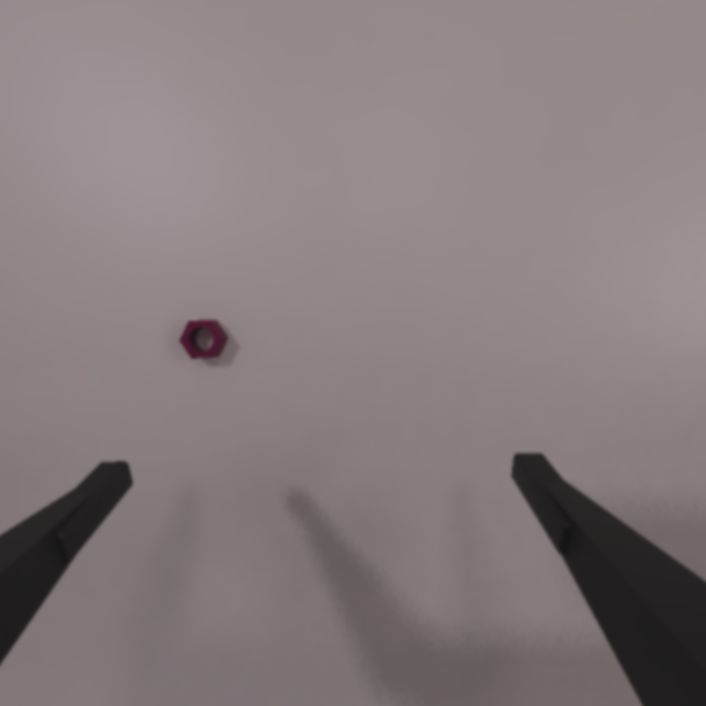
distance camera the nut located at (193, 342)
17cm

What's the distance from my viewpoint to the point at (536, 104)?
17cm

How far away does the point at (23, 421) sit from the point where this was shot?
18cm

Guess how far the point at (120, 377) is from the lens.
18cm

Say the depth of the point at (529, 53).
17cm

